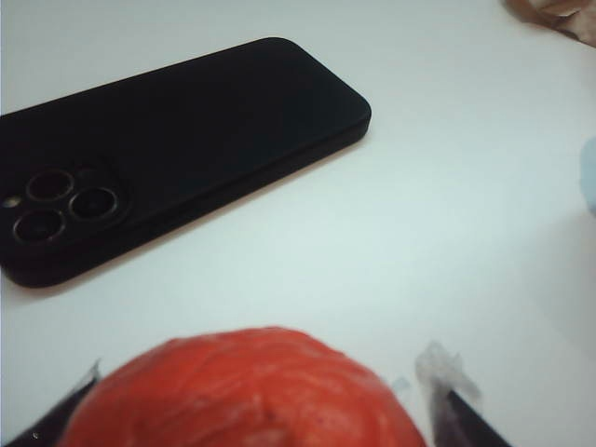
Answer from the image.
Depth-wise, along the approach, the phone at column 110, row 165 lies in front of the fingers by 85 mm.
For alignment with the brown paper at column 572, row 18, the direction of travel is right.
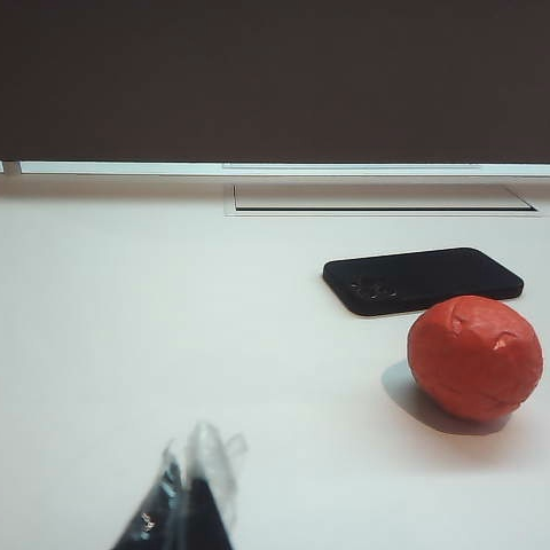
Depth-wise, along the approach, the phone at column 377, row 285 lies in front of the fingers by 327 mm.
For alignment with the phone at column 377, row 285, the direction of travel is right.
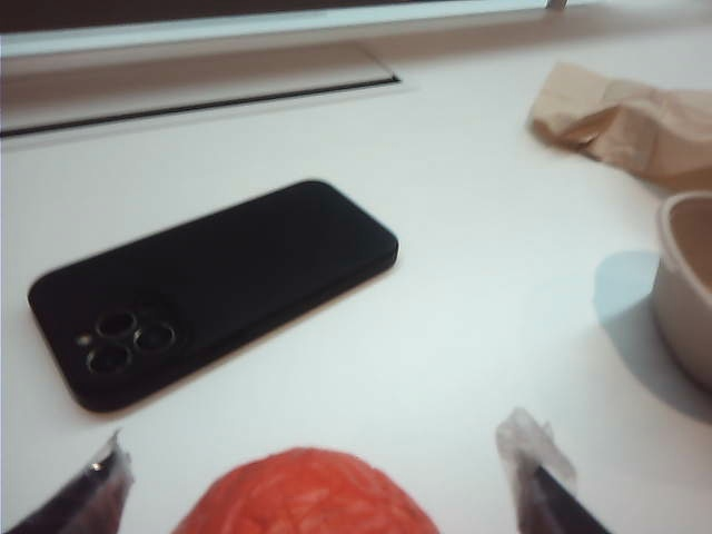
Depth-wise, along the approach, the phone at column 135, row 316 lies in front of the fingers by 110 mm.
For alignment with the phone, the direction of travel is left.
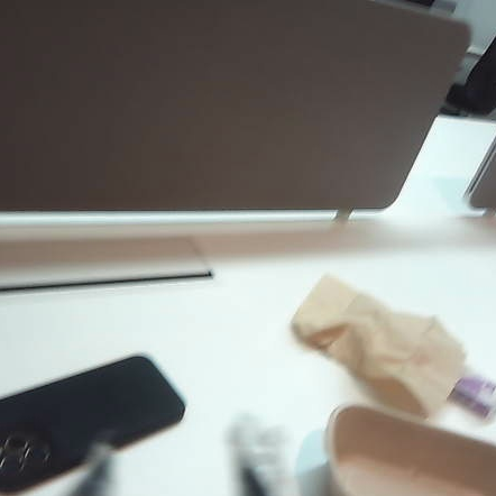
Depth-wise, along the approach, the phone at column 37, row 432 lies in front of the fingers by 218 mm.
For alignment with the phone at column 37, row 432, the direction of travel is left.
